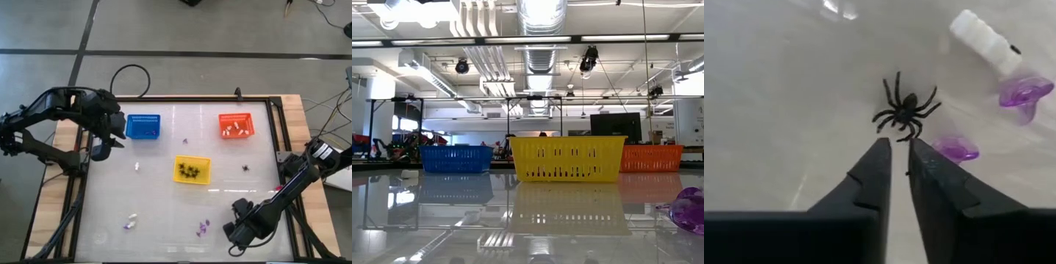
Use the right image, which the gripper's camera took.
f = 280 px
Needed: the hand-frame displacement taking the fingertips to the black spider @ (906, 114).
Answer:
0.3cm right, 0.4cm up and 3.1cm forward
